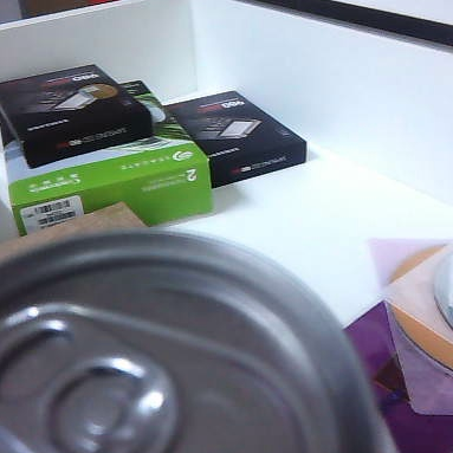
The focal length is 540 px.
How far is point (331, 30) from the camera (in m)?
0.432
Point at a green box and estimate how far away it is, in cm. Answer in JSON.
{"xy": [157, 173], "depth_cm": 38.2}
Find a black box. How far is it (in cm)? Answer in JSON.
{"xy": [73, 111], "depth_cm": 42.0}
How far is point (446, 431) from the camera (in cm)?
25.7
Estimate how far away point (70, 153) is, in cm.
40.2
